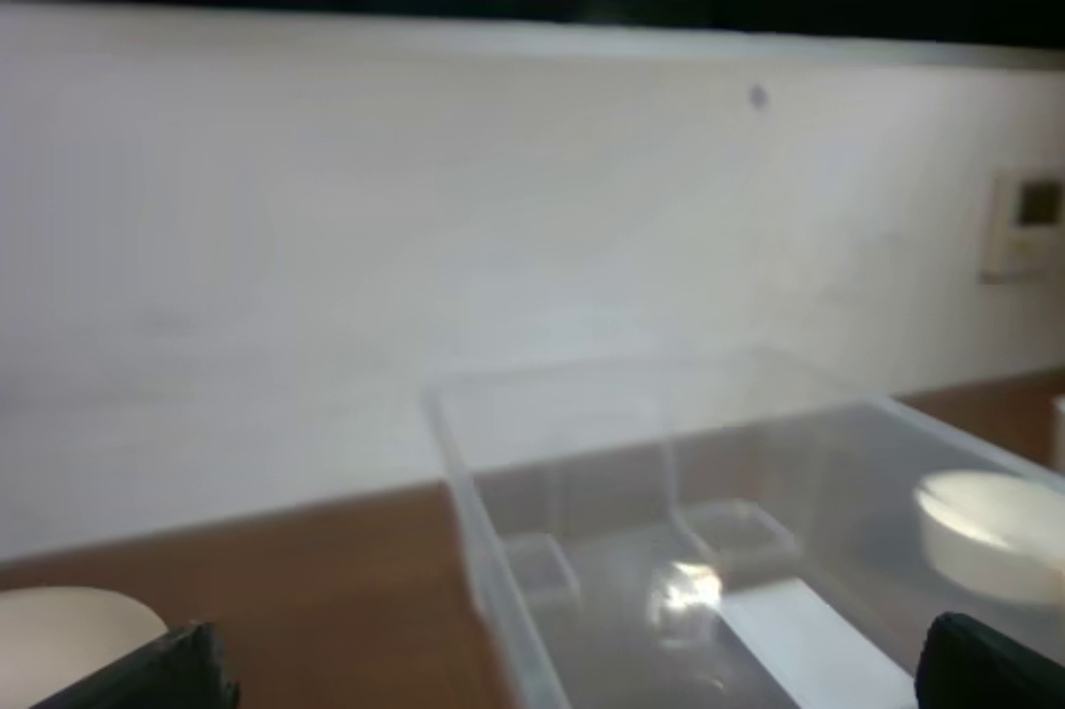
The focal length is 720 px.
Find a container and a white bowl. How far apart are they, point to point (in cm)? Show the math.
Container: at (710, 592), depth: about 48.9 cm
White bowl: at (1012, 534), depth: about 46.7 cm
Difference in the image plane: about 19.8 cm
Depth difference = 48.9 - 46.7 = 2.2 cm
Straight-line distance = sqrt(difference in the image plane^2 + depth difference^2) = sqrt(19.8^2 + 2.2^2) = 19.9 cm
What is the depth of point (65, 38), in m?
0.465
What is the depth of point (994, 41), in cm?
80.3
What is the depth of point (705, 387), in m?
0.563
